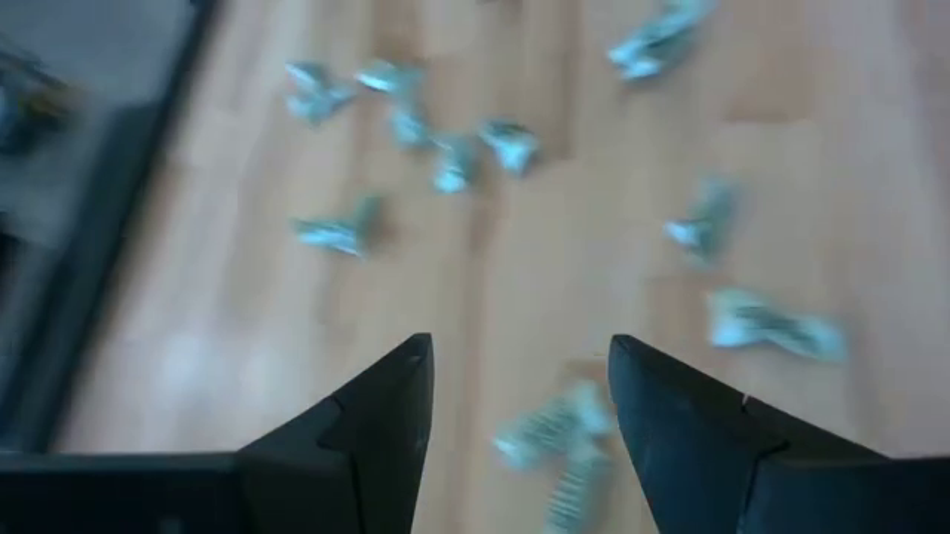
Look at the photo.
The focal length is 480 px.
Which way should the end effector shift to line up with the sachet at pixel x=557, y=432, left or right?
right
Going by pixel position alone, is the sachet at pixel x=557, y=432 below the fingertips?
yes
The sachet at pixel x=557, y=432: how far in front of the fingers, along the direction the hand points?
about 10.8cm
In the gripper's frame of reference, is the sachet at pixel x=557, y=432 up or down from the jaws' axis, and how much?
down: 10.7cm
